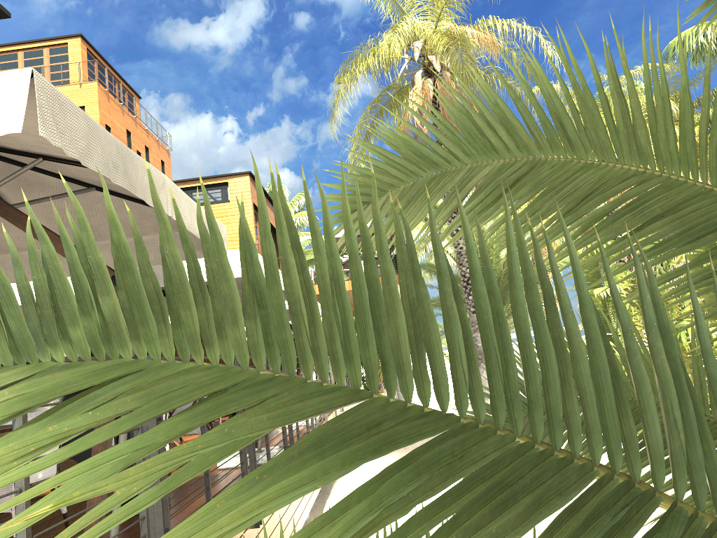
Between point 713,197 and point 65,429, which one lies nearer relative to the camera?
point 65,429

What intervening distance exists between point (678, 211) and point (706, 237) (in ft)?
0.34

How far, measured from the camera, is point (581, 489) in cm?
50

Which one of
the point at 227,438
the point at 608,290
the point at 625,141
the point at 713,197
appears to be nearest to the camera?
the point at 227,438

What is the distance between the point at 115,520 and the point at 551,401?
390 millimetres

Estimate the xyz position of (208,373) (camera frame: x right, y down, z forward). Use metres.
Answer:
(-0.15, 0.12, 0.62)

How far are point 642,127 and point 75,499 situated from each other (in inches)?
48.2

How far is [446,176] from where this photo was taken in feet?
5.66

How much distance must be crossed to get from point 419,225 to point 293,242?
46.8 meters

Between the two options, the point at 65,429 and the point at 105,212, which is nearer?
the point at 65,429

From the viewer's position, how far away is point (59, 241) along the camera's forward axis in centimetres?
305

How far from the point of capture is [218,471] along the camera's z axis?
18.9ft

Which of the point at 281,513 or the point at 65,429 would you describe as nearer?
the point at 65,429

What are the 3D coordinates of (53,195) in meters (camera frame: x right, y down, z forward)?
(-1.73, -0.35, 3.53)

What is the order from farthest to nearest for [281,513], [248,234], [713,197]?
[281,513], [713,197], [248,234]

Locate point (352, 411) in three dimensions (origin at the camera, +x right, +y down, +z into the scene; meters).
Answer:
(-0.01, 0.14, 0.57)

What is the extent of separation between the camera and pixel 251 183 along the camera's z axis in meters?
20.0

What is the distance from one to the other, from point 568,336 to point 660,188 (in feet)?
2.46

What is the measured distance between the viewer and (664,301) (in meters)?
1.05

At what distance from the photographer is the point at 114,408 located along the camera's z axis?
0.56 metres

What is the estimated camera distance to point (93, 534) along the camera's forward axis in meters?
0.46

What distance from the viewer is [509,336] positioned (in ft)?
2.07

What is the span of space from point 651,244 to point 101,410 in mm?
11276
